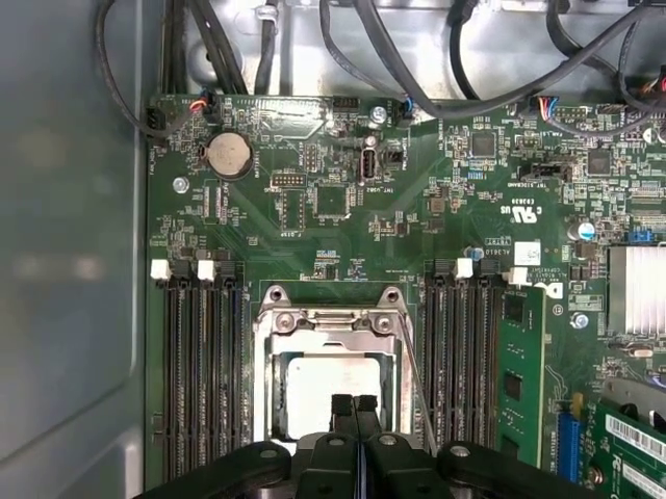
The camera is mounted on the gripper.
Operator: Which has the lower depth value, the point at x=52, y=368 or the point at x=540, y=200?
Robot: The point at x=52, y=368
Operator: How far into the scene is the cpu cover at x=331, y=323, counting from the camera?
Robot: Around 19.3 cm
Operator: What's the distance to the point at x=392, y=355 from the camera position?
Robot: Around 19.5 cm
Operator: From where this photo was taken, how far away is the point at x=138, y=130?
Robot: Around 18.9 cm
Operator: How far away does the point at x=454, y=240 sit from the point where this was shot?
Robot: Around 20.0 cm
